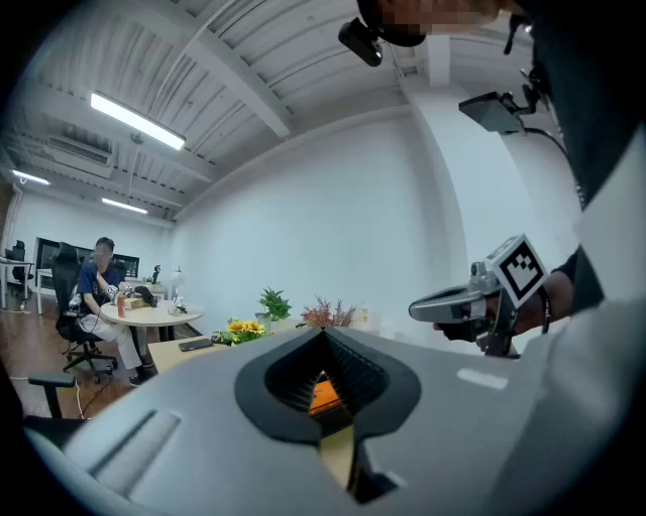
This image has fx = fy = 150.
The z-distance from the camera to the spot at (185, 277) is 2.48 metres.
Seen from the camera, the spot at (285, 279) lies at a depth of 1.42 metres.
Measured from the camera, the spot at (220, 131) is 1.59 metres away.
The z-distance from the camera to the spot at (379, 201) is 1.15 metres.
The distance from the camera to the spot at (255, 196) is 1.79 metres.
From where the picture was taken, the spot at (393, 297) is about 0.99 metres away.
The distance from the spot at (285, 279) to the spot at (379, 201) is 1.09 metres.
